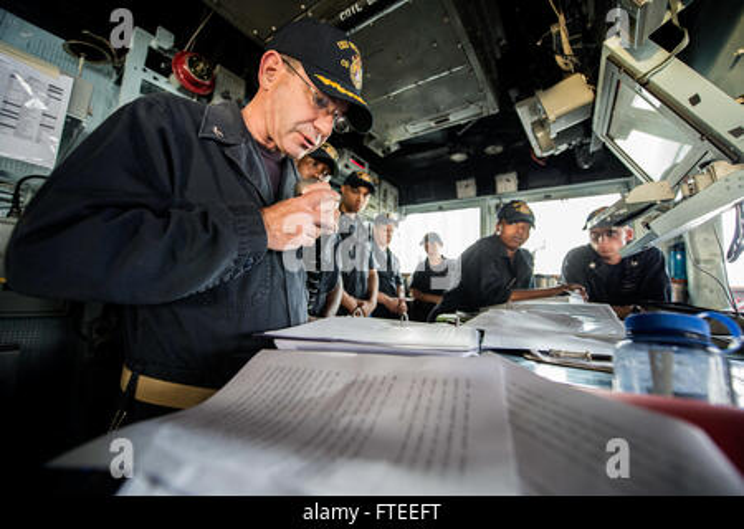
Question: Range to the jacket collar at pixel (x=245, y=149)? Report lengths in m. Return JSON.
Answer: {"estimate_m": 0.570}

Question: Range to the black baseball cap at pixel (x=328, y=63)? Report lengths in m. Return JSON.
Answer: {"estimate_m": 0.614}

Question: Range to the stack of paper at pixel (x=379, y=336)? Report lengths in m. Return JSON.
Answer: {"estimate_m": 0.442}

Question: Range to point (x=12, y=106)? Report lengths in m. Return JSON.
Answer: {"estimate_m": 0.888}

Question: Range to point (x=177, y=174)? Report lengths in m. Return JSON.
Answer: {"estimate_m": 0.494}

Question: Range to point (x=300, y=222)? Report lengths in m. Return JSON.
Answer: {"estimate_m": 0.483}

